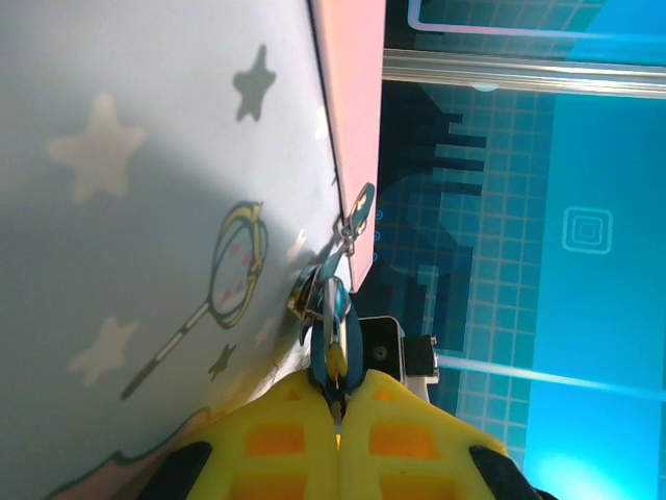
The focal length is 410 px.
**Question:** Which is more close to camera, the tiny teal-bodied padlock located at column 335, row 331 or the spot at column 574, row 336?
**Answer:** tiny teal-bodied padlock located at column 335, row 331

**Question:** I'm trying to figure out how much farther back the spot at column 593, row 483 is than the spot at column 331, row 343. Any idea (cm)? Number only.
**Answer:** 52.9

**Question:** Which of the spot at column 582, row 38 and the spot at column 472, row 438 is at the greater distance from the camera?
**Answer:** spot at column 582, row 38

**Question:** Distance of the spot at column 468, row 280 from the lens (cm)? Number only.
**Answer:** 67.6

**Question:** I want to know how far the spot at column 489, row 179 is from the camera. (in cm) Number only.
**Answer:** 69.5

